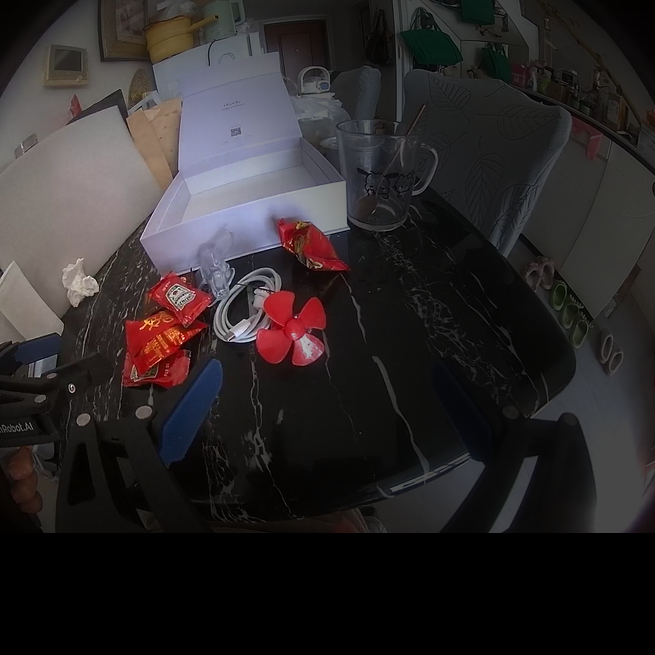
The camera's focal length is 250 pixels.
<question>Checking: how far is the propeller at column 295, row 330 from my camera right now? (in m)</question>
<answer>The camera depth at the propeller at column 295, row 330 is 0.162 m.</answer>
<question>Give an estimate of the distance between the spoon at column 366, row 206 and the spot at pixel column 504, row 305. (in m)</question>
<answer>From the spoon at column 366, row 206 to the spot at pixel column 504, row 305 it is 0.166 m.</answer>
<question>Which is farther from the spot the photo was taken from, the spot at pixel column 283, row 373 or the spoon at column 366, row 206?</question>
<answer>Of the spot at pixel column 283, row 373 and the spoon at column 366, row 206, the one sitting further away is the spoon at column 366, row 206.</answer>
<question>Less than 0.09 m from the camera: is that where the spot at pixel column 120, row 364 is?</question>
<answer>No.</answer>
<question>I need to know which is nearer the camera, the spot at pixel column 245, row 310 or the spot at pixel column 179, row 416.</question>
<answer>Between the spot at pixel column 245, row 310 and the spot at pixel column 179, row 416, the one more in the foreground is the spot at pixel column 179, row 416.</answer>
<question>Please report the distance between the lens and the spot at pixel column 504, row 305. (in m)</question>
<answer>Along the camera's viewing axis, the spot at pixel column 504, row 305 is 0.187 m out.</answer>
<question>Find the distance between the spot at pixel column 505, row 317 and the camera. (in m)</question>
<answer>The spot at pixel column 505, row 317 sits 0.179 m from the camera.</answer>
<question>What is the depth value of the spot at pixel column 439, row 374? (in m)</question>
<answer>The spot at pixel column 439, row 374 lies at roughly 0.095 m from the camera.</answer>
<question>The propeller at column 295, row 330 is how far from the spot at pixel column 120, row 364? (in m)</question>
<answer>Taking depth into account, the spot at pixel column 120, row 364 and the propeller at column 295, row 330 are 0.184 m apart.</answer>
